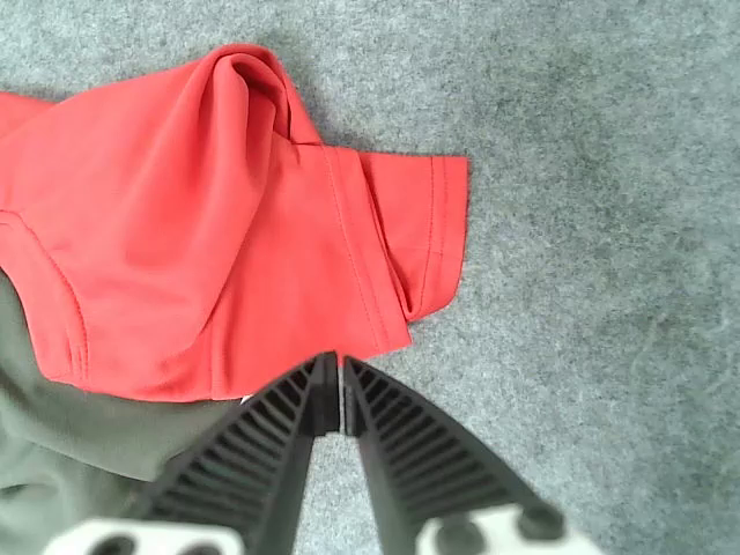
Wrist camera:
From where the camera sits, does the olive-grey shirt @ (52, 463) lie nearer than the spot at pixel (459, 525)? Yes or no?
no
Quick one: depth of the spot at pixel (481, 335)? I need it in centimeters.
I'd say 27.1 cm.
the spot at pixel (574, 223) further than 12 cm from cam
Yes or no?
yes
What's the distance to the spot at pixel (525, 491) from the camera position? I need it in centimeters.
Its depth is about 8.0 cm.
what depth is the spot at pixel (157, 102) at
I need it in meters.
0.242 m or so.
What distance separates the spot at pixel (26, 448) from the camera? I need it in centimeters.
The spot at pixel (26, 448) sits about 23.1 cm away.
